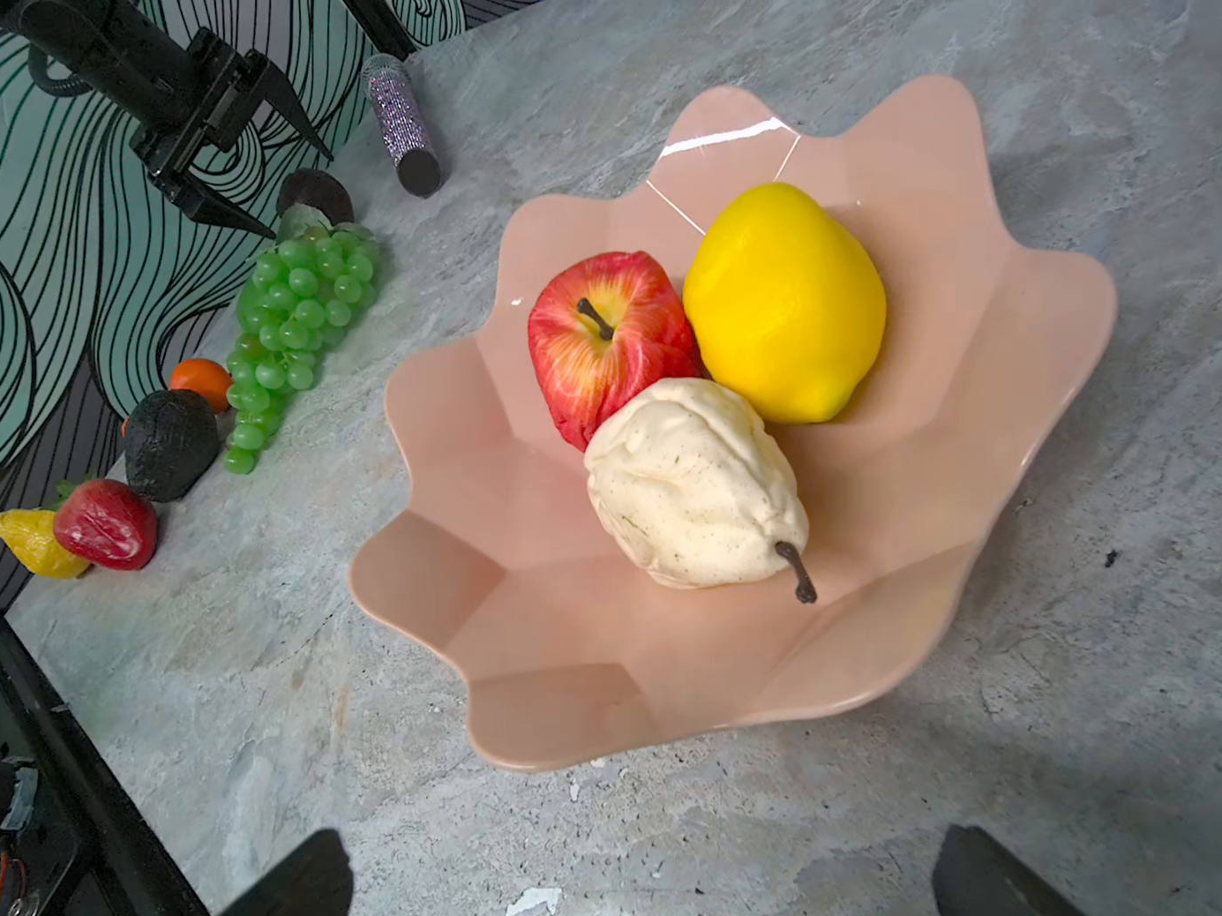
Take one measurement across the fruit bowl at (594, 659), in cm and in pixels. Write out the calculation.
Actual size ≈ 21.6 cm
Edge pixels: (439, 656), (1002, 218)
Size in pixels = √((1002 - 439)² + (656 - 218)²) = 713 px
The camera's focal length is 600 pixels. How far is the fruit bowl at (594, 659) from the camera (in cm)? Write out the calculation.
Distance from the camera = focal length · actual size / size in pixels = 600 · 21.6 / 713 = 18.2 cm
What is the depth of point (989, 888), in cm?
8.3
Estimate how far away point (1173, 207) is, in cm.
21.1
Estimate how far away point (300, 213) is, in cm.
45.8
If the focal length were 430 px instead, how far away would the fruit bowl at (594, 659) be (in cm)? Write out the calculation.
Distance from the camera = focal length · actual size / size in pixels = 430 · 21.6 / 713 = 13.0 cm
